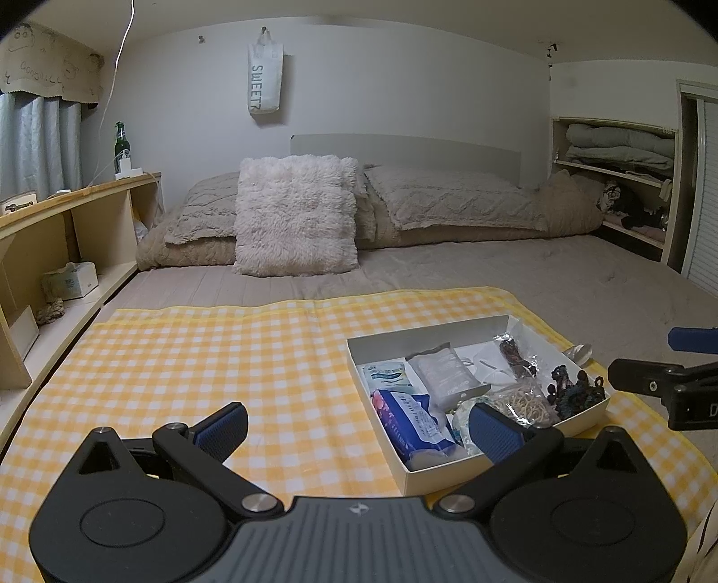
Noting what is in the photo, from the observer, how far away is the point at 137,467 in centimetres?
6.6

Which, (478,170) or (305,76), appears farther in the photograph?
(478,170)

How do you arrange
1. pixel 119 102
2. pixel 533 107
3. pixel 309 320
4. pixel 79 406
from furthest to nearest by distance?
1. pixel 533 107
2. pixel 119 102
3. pixel 309 320
4. pixel 79 406

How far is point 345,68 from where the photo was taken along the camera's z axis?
108.8cm

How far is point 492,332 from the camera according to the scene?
1.935 feet

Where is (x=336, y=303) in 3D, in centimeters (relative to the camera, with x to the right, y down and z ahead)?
(-4.9, -5.5, 75.0)

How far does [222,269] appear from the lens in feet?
3.170

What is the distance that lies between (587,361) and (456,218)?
76.6 cm

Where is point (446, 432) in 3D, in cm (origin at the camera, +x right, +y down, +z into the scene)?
(10.5, 12.5, 37.7)

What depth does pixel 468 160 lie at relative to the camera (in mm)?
1413

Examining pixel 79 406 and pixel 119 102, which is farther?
pixel 119 102

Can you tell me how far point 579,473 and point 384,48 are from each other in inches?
62.84

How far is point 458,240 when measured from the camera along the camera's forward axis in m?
1.170

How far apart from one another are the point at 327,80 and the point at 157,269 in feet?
3.267

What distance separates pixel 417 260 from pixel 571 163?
122.5 centimetres

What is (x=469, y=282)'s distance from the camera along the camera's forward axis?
85.4 centimetres

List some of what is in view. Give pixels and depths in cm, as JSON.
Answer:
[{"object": "checked cloth", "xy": [202, 359], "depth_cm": 54.3}]

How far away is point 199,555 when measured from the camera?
42 mm
